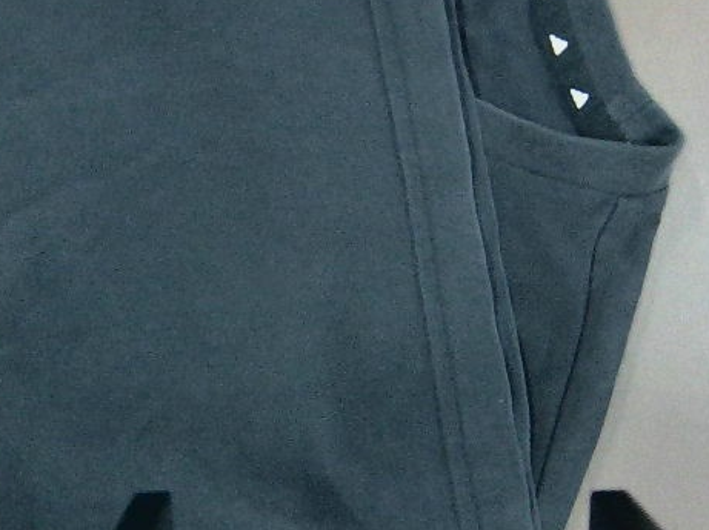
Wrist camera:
depth of the point at 539,182
A: 78.0 centimeters B: 24.3 centimeters C: 43.5 centimeters

B

From the camera, how far is the point at 105,521?
A: 22.6 centimeters B: 48.9 centimeters

A

distance from camera to the point at 583,364?
A: 23.2 centimeters B: 2.4 centimeters C: 5.1 centimeters D: 10.9 centimeters

A

distance camera the point at 105,334
A: 24.0 centimeters B: 35.9 centimeters C: 16.1 centimeters D: 53.8 centimeters

A

What's the distance to the point at 100,337 from the camera position?
A: 24.0 centimeters B: 39.2 centimeters

A

